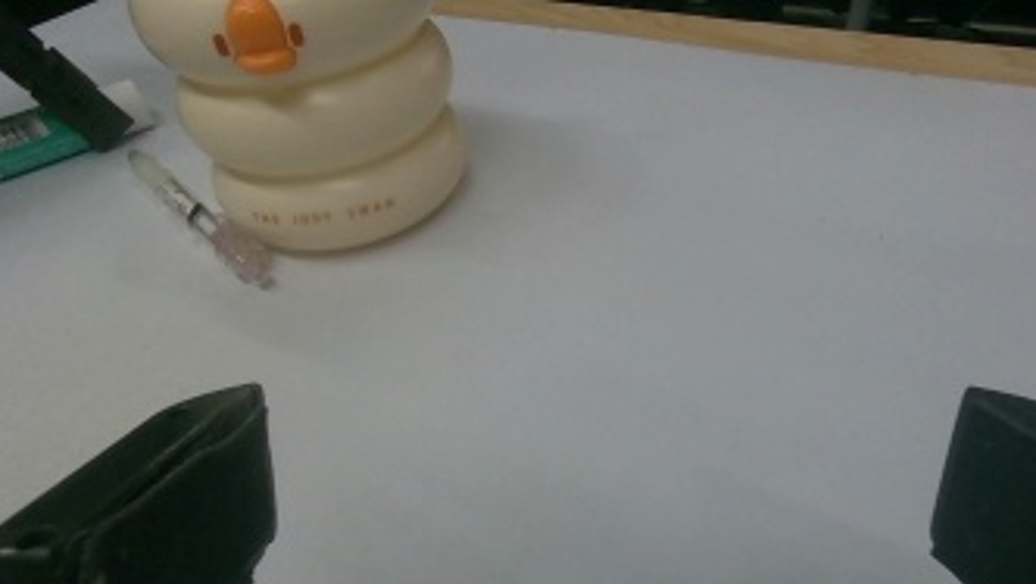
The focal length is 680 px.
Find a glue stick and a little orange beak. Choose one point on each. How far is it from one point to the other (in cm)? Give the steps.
Glue stick: at (7, 148), depth ≈ 32.5 cm
Little orange beak: at (260, 35), depth ≈ 19.8 cm
Difference across the image ≈ 17.4 cm
Depth difference = 32.5 − 19.8 = 12.7 cm
Straight-line distance = √(difference across the image² + depth difference²) = √(17.4² + 12.7²) = 21.5 cm
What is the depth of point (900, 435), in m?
0.185
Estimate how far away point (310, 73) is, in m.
0.212
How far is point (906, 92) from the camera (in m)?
0.312
